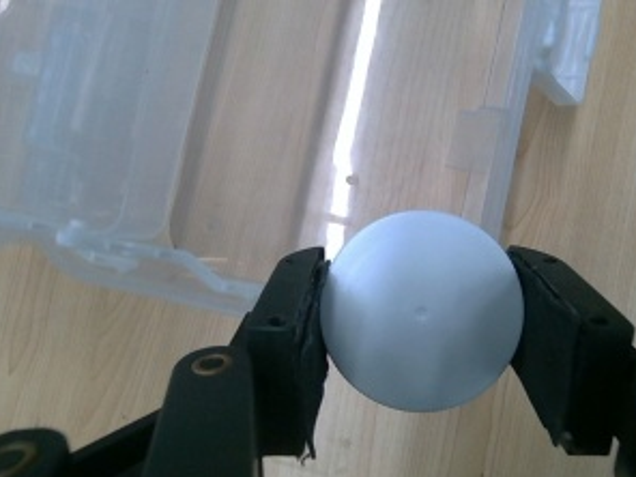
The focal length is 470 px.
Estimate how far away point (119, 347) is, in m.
0.288
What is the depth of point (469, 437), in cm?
26.8
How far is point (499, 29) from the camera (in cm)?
27.5
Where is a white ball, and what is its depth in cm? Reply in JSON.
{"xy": [422, 291], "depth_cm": 8.5}
